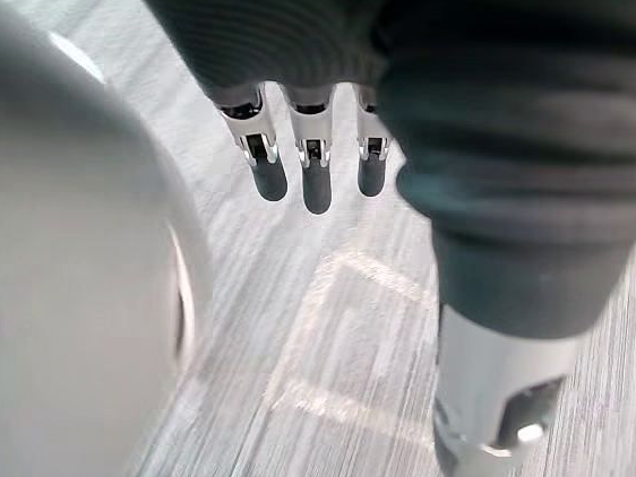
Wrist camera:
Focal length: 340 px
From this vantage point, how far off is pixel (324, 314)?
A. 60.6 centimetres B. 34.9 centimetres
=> A.
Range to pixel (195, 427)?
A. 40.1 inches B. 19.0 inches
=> B.
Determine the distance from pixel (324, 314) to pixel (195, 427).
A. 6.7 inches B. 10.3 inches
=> B.
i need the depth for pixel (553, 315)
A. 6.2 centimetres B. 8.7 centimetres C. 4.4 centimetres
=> A.
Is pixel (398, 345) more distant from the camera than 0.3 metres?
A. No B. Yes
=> B.
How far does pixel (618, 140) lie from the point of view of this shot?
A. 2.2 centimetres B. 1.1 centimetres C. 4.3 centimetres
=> C.
